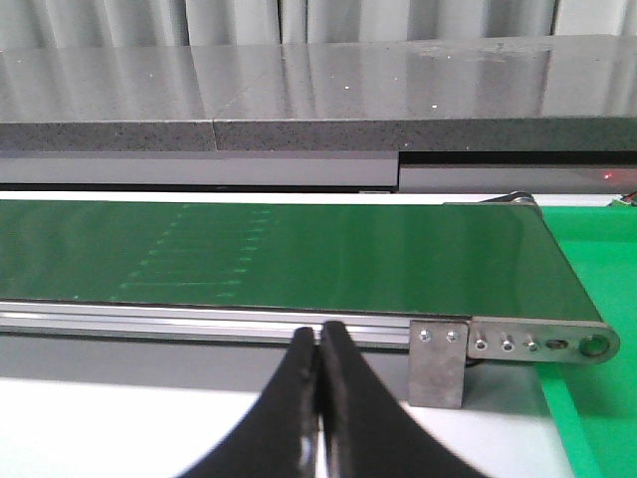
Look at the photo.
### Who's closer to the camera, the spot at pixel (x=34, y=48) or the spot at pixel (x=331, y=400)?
the spot at pixel (x=331, y=400)

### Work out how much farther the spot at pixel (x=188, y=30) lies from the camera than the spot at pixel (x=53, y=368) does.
about 65.3cm

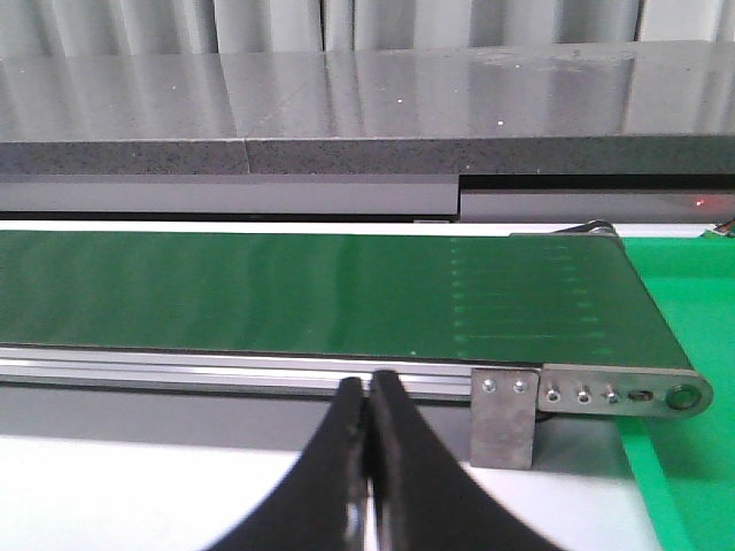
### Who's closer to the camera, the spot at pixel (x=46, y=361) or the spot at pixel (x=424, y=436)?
the spot at pixel (x=424, y=436)

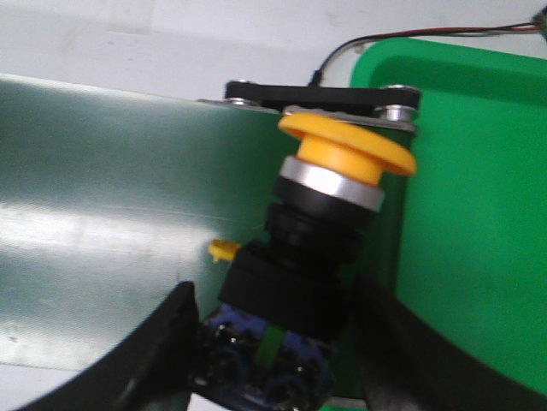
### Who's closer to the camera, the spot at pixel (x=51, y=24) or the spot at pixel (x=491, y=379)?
the spot at pixel (x=491, y=379)

